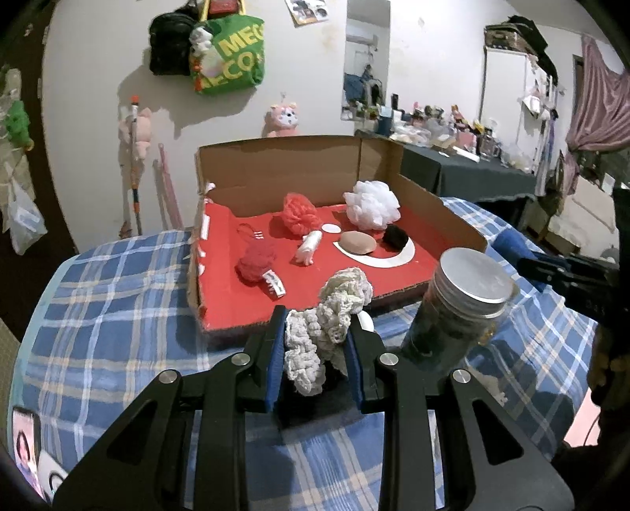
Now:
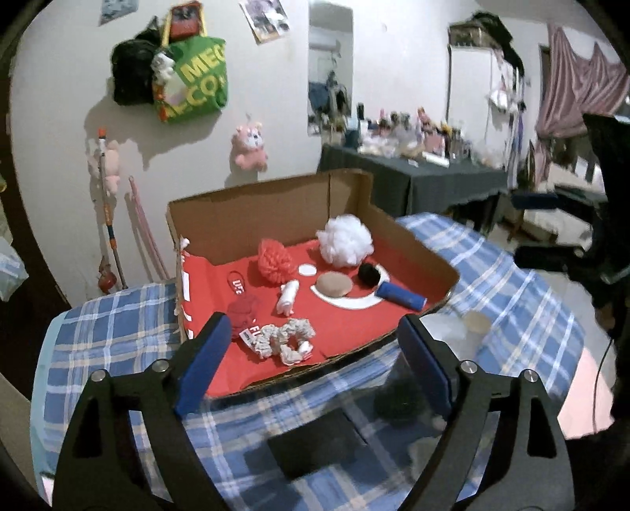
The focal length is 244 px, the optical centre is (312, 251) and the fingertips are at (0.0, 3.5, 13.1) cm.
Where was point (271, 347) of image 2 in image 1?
[285, 290]
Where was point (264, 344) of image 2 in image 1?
[280, 287]
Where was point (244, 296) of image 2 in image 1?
[265, 242]
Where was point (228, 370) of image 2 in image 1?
[236, 308]
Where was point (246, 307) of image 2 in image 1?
[265, 249]
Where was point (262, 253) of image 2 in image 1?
[287, 204]
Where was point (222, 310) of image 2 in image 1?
[240, 254]
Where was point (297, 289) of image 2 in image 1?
[319, 240]
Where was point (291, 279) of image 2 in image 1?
[314, 229]
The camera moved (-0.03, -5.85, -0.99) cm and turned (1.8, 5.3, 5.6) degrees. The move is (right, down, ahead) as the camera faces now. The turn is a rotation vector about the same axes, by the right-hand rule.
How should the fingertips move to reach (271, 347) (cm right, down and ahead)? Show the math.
Same point in image 1: (285, 290)
Lens distortion: too large to triangulate
Estimated depth ≈ 26.5 cm
Right of the camera ≈ -4.9 cm
Down from the camera ≈ 11.2 cm
Offset = (right, down, depth) - fingertips = (-4.9, 11.2, 26.5) - (0.0, 3.5, 13.1) = (-4.9, 7.7, 13.4) cm
Would the fingertips close on that exact spot? no
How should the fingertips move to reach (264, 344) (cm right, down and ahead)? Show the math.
Same point in image 1: (280, 287)
Lens distortion: too large to triangulate
Estimated depth ≈ 25.8 cm
Right of the camera ≈ -5.5 cm
Down from the camera ≈ 10.7 cm
Offset = (right, down, depth) - fingertips = (-5.5, 10.7, 25.8) - (0.0, 3.5, 13.1) = (-5.5, 7.2, 12.7) cm
Would the fingertips close on that exact spot? no
